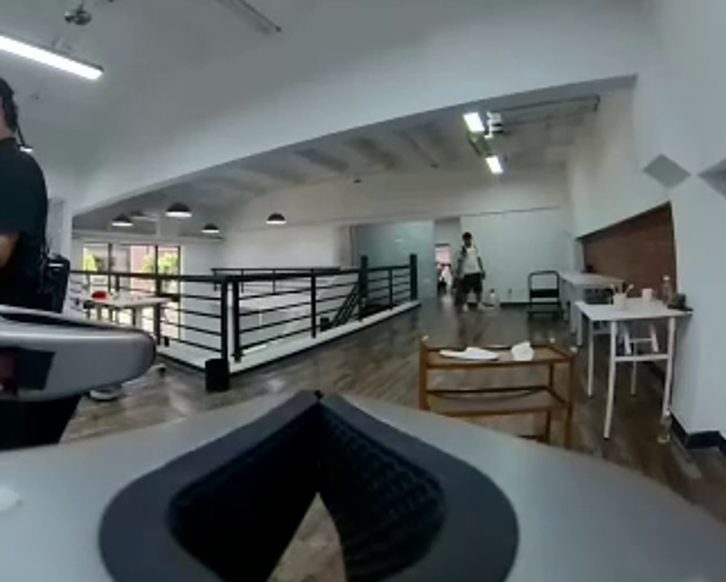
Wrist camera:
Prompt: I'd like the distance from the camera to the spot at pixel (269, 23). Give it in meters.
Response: About 2.46m.

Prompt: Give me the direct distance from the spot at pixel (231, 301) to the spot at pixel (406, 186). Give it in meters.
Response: About 3.60m.

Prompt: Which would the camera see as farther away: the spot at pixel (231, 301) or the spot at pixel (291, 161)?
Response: The spot at pixel (291, 161).

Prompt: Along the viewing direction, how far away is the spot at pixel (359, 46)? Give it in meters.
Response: About 2.24m.

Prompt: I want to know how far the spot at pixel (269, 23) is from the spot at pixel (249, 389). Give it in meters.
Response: About 3.39m.

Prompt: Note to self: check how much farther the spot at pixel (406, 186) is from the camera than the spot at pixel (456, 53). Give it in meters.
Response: About 3.66m.

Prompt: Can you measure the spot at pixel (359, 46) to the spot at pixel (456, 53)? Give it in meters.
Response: About 0.80m.

